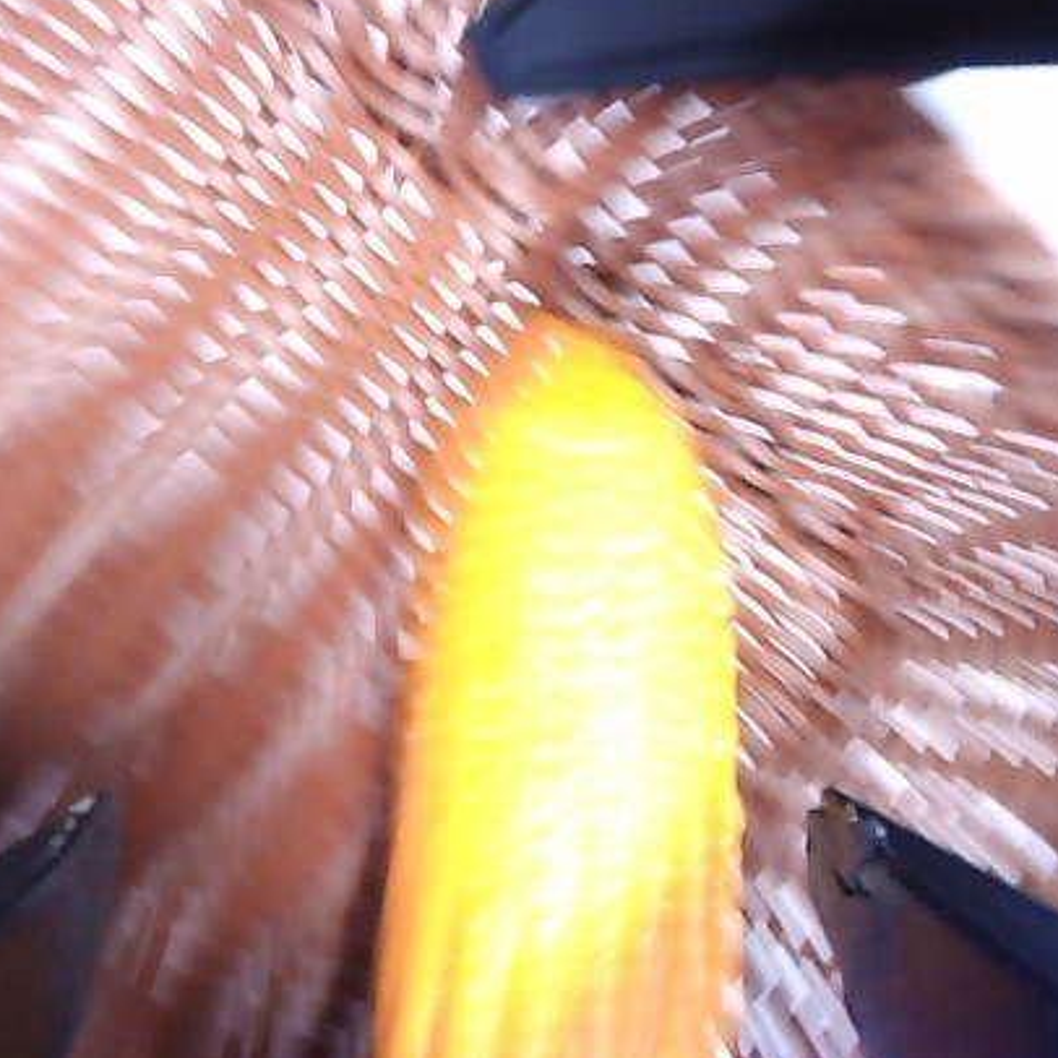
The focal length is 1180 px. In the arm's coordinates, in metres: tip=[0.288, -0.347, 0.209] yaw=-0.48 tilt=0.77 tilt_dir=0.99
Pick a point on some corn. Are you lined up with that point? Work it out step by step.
Corn: at (566, 832)
Spot straight below the gripper: (467, 835)
Offset right in the picture ≈ 0.011 m
Offset up in the picture ≈ -0.001 m
Picture right, in the arm's axes = (cos(yaw), sin(yaw)) = (cos(-0.48), sin(-0.48)) = (0.887, -0.462)
Picture up, in the arm's axes = (-sin(yaw), cos(yaw)) = (0.462, 0.887)
Move = offset right × picture right + offset up × picture up = 0.011 × (0.887, -0.462) + (-0.001) × (0.462, 0.887) = (0.009, -0.006) m
New position = tip + move = (0.288, -0.347) + (0.009, -0.006) = (0.297, -0.353) m
Distance to move = √(0.009² + (-0.006)²) = 0.011 m
Lined up (within 0.02 m)? 0.011 < 0.02, so yes
